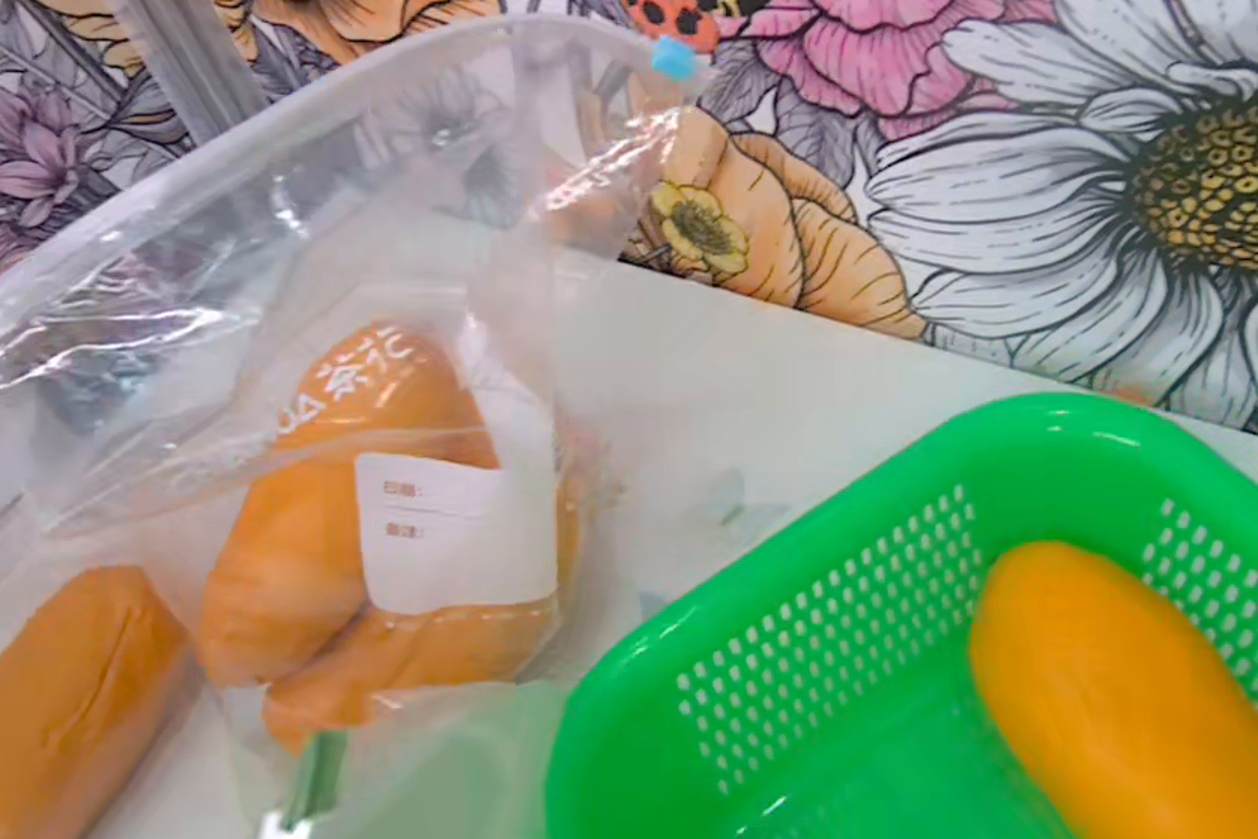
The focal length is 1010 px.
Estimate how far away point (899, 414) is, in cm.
50.2
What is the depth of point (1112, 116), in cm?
39.0
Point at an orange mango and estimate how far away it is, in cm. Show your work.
Location: (1121, 711)
Edges: (1075, 833), (1243, 691)
Apparent size = √((1243 - 1075)² + (833 - 691)²) = 220 px
True size ≈ 7.1 cm
Depth = focal length × true size / apparent size = 1010 × 7.1 / 220 = 32.6 cm
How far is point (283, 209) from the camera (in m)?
0.299
